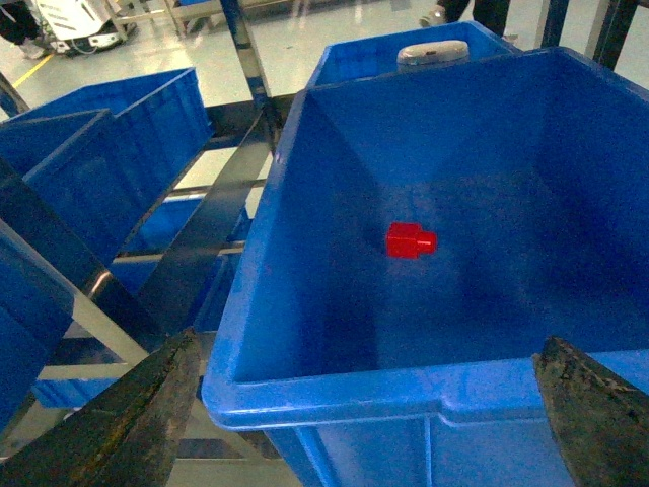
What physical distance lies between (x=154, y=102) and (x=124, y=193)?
234 millimetres

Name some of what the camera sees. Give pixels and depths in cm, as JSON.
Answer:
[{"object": "small red block", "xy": [411, 240], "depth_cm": 49.5}]

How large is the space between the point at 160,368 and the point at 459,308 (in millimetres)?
399

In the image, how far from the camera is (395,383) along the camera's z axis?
18.0 cm

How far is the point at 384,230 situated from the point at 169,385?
1.628ft

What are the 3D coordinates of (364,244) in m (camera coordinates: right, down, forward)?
(0.043, -0.010, 0.548)

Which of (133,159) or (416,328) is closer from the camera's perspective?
(416,328)

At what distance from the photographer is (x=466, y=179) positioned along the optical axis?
62.4 centimetres

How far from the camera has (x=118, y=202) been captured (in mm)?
645

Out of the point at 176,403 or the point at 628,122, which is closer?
the point at 176,403

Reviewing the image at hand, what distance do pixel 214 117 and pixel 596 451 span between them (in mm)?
1099

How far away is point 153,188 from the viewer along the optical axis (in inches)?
30.35

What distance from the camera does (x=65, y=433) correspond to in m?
0.065

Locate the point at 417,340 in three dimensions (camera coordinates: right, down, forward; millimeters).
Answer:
(87, 92, 418)

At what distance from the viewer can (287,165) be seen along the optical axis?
0.385m

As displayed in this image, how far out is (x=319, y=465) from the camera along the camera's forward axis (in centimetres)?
23.0

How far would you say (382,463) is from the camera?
0.758 ft
